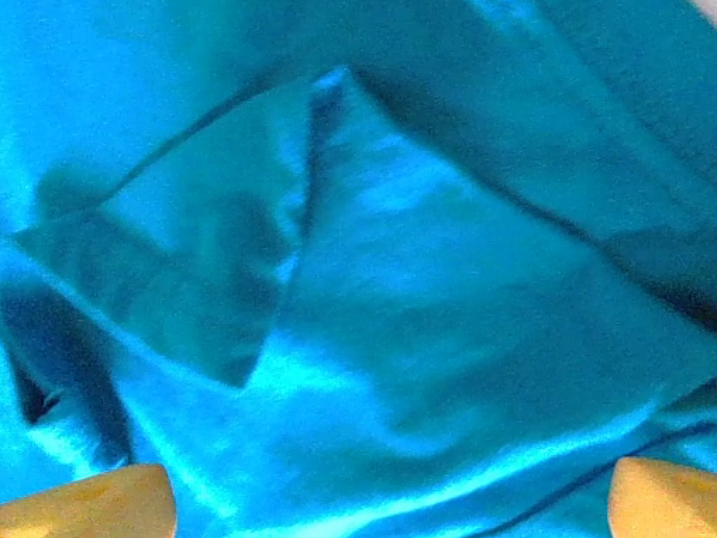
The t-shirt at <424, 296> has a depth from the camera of 119 mm.
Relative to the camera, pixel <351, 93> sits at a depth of 114 mm.
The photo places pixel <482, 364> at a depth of 116 mm.
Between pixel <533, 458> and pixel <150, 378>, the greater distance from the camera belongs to pixel <150, 378>.
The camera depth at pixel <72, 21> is 147 mm.
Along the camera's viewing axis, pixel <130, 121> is 148 mm out.
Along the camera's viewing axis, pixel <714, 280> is 91 mm out.
